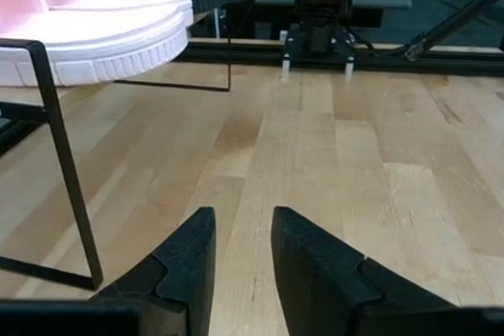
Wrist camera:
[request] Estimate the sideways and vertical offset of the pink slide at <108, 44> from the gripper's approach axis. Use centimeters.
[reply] 6 cm to the left / 4 cm up
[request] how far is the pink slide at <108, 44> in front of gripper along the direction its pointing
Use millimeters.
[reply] 123 mm
